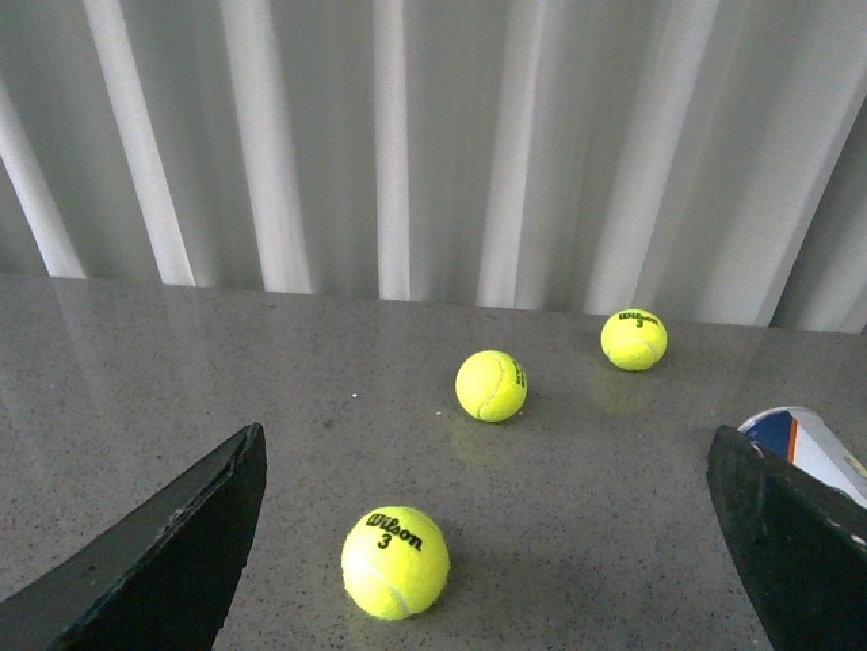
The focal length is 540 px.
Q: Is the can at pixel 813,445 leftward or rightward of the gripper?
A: right
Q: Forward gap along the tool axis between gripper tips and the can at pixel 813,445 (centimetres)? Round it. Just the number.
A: 17
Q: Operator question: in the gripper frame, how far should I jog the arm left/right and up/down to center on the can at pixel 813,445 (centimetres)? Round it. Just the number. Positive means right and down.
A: (22, 15)
